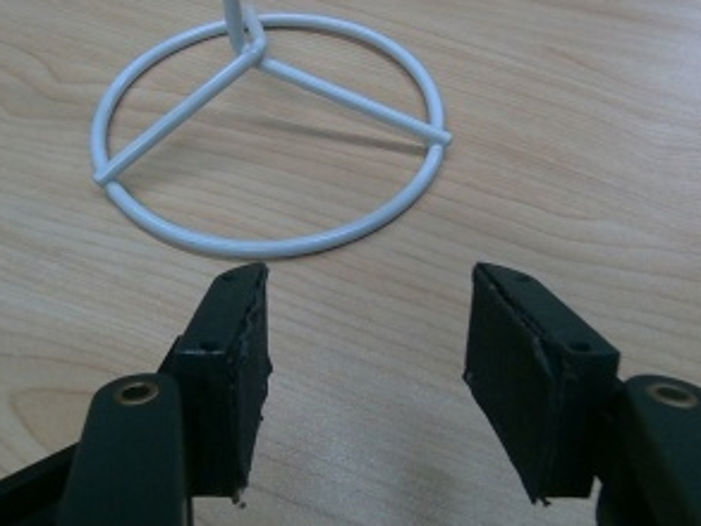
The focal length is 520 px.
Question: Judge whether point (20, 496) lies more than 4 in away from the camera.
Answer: Nope.

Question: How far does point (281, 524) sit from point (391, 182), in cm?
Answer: 11.6 cm.

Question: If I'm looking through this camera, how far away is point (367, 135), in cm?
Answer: 20.1 cm.

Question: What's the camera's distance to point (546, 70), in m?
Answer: 0.230 m.

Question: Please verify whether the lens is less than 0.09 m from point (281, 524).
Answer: Nope.

